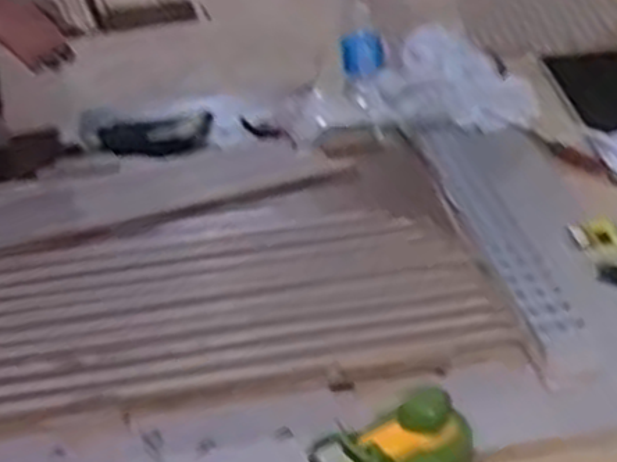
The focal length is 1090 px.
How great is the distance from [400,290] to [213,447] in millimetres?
283

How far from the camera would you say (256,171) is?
1406 millimetres

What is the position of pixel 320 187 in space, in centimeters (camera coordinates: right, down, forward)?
(1.5, -5.3, 135.1)

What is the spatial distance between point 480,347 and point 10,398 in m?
0.447

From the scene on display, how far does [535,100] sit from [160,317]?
713 mm

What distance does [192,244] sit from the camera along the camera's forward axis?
1229 mm

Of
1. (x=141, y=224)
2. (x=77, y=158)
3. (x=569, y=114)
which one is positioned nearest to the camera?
(x=141, y=224)

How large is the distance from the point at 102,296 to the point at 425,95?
0.608 metres

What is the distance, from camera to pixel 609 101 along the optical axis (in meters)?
1.662

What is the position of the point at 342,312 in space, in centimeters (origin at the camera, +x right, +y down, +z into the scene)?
(3.5, 8.5, 112.1)

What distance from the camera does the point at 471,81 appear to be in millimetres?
1485

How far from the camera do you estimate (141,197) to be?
1.323 m

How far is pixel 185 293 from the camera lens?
1135mm

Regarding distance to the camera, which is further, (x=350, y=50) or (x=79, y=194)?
(x=350, y=50)

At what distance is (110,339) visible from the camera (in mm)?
1085

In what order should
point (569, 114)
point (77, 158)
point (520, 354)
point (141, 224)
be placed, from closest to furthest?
point (520, 354) < point (141, 224) < point (77, 158) < point (569, 114)

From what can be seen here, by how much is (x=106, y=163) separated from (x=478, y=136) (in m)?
0.493

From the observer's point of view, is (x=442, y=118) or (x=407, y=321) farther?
(x=442, y=118)

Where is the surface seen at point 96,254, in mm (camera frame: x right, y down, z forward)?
(-234, 26, 1210)

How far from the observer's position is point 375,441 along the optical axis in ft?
2.349

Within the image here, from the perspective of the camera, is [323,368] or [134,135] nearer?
[323,368]

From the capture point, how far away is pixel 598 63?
1639 millimetres

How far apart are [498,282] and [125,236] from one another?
430 millimetres
